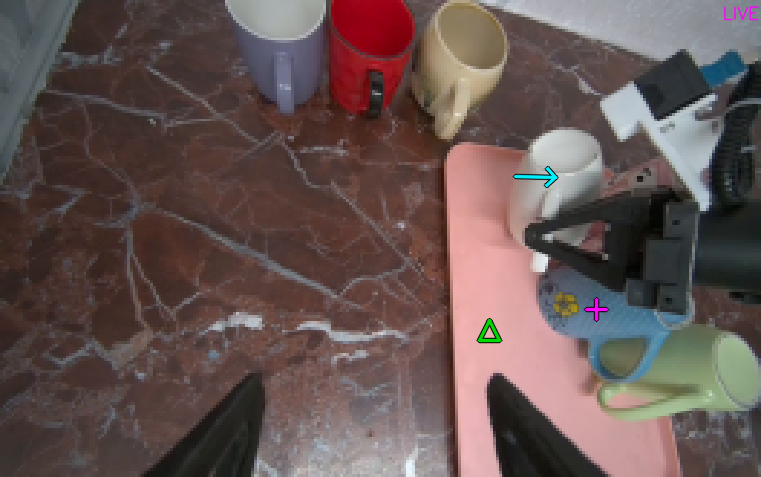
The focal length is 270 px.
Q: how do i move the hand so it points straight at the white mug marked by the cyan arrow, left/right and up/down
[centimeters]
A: right: 15.7, up: 2.7
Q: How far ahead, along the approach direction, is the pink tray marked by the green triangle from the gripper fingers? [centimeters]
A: 16.1
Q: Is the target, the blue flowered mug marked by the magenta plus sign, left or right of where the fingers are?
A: right
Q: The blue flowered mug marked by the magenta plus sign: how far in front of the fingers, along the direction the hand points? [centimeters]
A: 14.3
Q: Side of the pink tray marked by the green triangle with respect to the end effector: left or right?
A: right
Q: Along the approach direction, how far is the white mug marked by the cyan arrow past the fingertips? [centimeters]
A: 16.7
